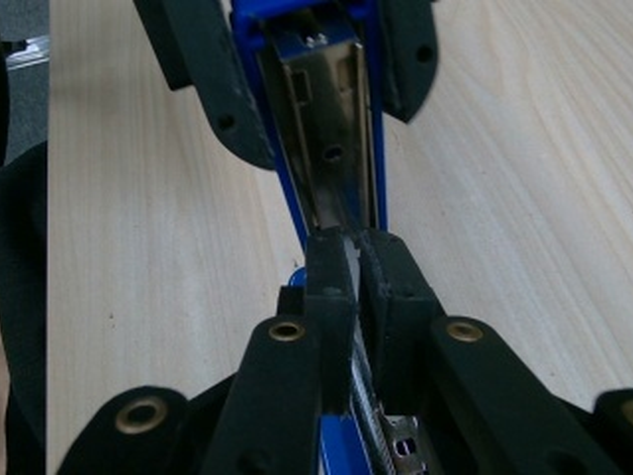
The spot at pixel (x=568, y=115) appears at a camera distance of 8.4 inches.
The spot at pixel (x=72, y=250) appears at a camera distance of 8.0 inches.
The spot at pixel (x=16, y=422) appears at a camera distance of 8.0 inches.
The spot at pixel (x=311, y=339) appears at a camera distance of 2.6 inches.
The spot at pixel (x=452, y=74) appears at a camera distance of 9.0 inches.
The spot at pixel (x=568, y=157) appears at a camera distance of 8.0 inches.
